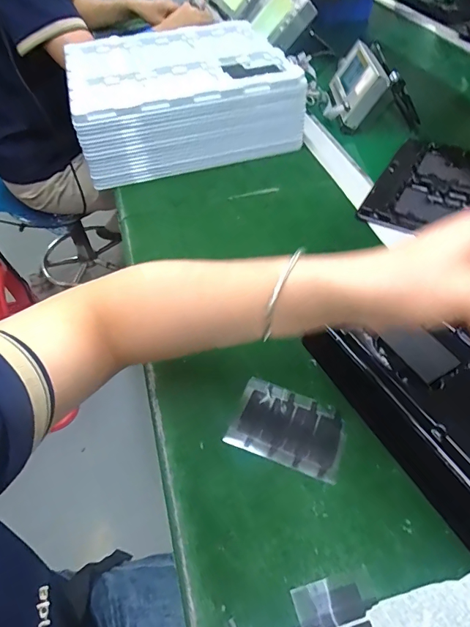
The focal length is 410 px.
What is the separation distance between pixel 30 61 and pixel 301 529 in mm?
1016

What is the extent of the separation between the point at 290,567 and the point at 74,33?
3.070 feet

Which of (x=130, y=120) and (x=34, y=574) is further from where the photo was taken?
(x=130, y=120)

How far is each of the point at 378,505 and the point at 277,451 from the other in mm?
84

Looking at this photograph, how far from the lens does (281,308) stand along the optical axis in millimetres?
269

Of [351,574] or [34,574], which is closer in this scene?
[34,574]

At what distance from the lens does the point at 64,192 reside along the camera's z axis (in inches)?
41.85

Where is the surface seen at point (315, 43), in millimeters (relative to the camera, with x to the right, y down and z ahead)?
(158, -532, 810)

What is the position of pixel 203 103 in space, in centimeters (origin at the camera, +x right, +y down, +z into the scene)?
(-4.3, -28.5, 55.8)

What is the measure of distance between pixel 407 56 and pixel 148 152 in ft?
2.899

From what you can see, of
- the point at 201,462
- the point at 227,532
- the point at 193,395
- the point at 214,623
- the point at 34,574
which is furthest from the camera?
the point at 193,395

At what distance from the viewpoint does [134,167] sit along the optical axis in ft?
1.954

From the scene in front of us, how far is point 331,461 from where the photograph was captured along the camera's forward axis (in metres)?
0.332

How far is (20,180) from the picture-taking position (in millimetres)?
1091

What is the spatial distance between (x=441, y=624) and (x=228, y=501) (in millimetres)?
156

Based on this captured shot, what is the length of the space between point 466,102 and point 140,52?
0.983 metres

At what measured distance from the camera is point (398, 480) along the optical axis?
321 mm

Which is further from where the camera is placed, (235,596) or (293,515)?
(293,515)

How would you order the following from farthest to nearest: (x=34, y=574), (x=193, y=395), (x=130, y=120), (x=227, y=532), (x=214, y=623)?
(x=130, y=120)
(x=193, y=395)
(x=227, y=532)
(x=214, y=623)
(x=34, y=574)

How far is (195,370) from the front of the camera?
394 millimetres

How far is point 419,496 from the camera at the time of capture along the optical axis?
311 millimetres

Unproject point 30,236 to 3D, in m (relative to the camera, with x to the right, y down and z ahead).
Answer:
(-0.596, -0.225, 1.196)

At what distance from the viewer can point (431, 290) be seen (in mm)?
228
